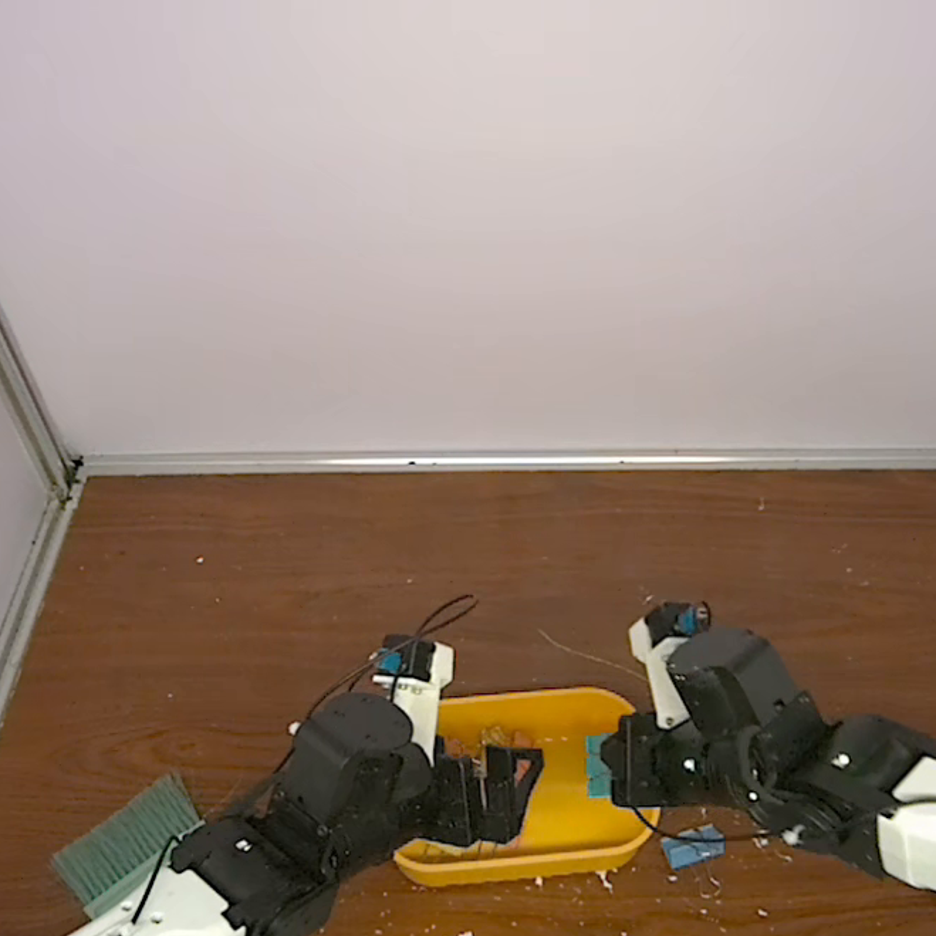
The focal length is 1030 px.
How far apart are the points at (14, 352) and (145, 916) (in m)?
0.81
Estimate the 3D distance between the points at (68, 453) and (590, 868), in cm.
82.3
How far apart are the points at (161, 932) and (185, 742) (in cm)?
48.4
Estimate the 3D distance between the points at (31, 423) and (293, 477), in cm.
30.6
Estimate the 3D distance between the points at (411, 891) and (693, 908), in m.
0.25
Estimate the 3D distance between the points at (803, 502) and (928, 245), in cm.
30.8
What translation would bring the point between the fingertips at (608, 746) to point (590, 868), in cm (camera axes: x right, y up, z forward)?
-0.8, -12.1, 7.4
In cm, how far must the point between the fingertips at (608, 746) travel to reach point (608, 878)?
15.4
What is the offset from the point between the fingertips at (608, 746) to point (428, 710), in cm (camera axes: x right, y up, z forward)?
-14.0, 4.4, -10.0
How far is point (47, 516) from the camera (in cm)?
126.7
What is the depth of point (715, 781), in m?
0.68
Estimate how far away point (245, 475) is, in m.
1.25
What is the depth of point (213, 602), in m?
1.12
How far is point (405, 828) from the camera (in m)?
0.69
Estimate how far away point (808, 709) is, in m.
0.64
